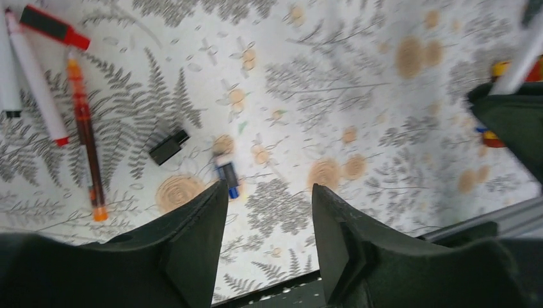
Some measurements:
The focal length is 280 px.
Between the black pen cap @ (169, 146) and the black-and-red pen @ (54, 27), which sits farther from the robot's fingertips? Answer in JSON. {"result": "black-and-red pen"}
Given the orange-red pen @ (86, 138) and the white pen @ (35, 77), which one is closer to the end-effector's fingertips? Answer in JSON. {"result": "orange-red pen"}
